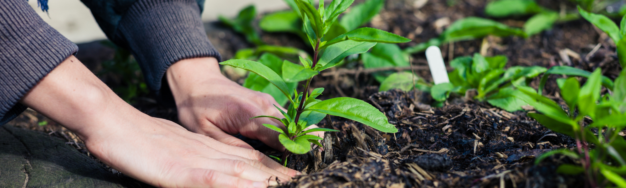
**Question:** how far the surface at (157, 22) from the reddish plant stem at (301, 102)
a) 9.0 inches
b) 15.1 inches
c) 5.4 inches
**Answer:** a

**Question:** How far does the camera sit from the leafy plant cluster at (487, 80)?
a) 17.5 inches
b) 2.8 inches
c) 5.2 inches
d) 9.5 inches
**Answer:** a

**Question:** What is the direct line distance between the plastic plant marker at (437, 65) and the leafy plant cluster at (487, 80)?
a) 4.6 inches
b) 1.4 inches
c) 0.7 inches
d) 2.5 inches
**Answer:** d

